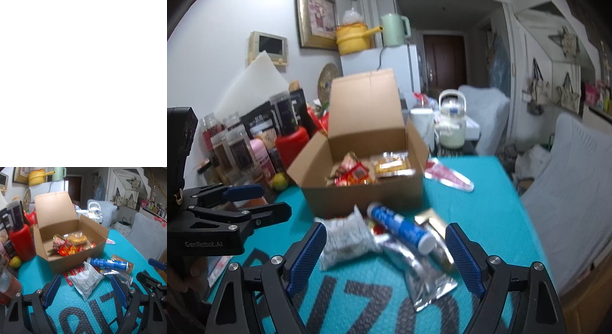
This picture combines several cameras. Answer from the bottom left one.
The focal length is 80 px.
Of the pair the white crinkled packet located at [86, 282] and the open cardboard box located at [72, 262], the one farther out is the open cardboard box.
Of the blue tube located at [106, 263] and point [80, 296], the shallower in depth is point [80, 296].
In camera coordinates, point [90, 298] has a depth of 208 millimeters.
Checking point [63, 231] against the gold bar located at [117, 258], the one with less depth is the gold bar located at [117, 258].
Measured from the camera, the teal mat located at [36, 277] is 244 millimeters away.
